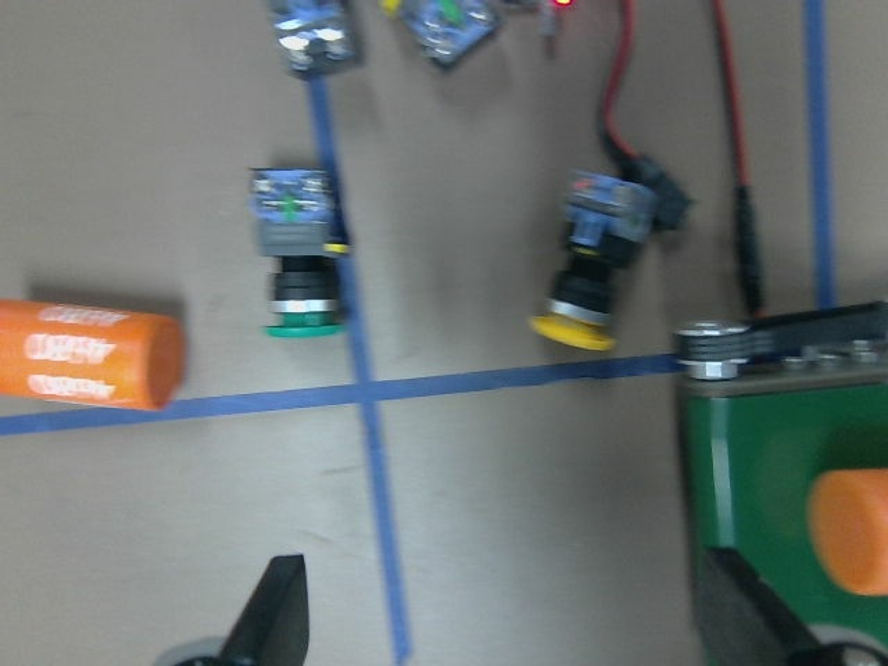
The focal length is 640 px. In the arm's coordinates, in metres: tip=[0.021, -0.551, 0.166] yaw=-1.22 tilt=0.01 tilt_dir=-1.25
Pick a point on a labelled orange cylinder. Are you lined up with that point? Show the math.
Labelled orange cylinder: pixel (81, 354)
Spot straight below the gripper: (470, 407)
Error right in the picture: about -0.173 m
Error up in the picture: about 0.038 m
Picture right, in the arm's axes = (cos(yaw), sin(yaw)) = (cos(-1.22), sin(-1.22)) = (0.344, -0.939)
Picture up, in the arm's axes = (-sin(yaw), cos(yaw)) = (0.939, 0.344)
Move = error right * picture right + error up * picture up = -0.173 * (0.344, -0.939) + 0.038 * (0.939, 0.344) = (-0.024, 0.176) m
Target = tip + move = (0.021, -0.551) + (-0.024, 0.176) = (-0.003, -0.375) m
Distance to move = sqrt((-0.024)^2 + 0.176^2) = 0.178 m
Lined up (within 0.02 m)? 0.178 >= 0.02, so no
